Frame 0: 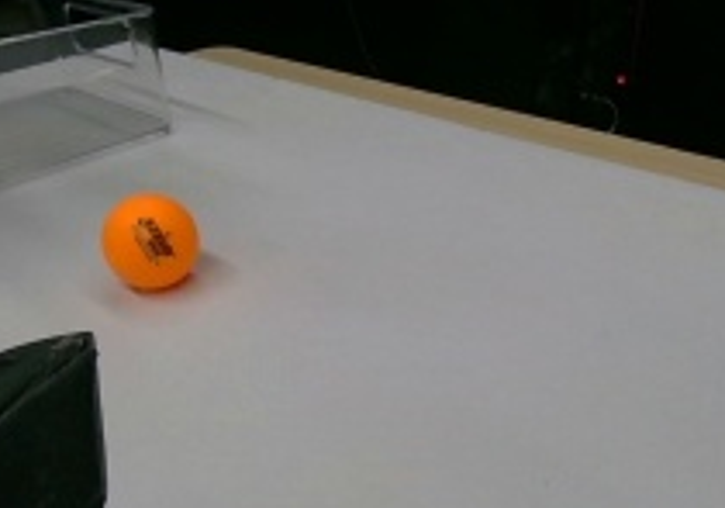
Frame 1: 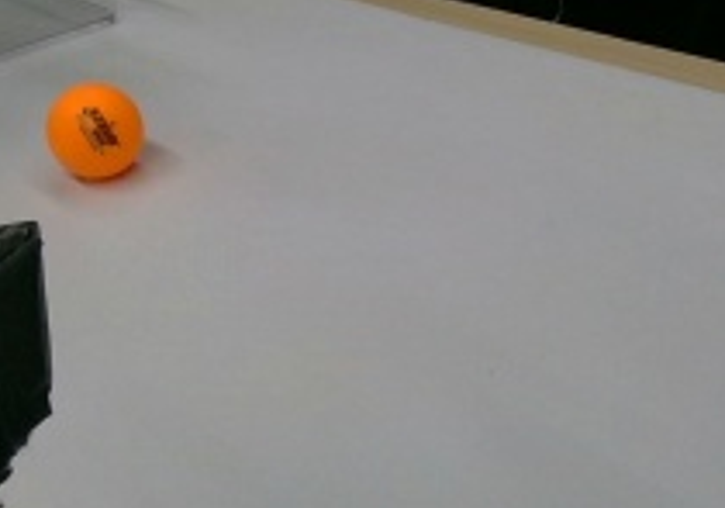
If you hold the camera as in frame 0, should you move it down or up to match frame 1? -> Down
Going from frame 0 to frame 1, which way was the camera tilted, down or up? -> Down
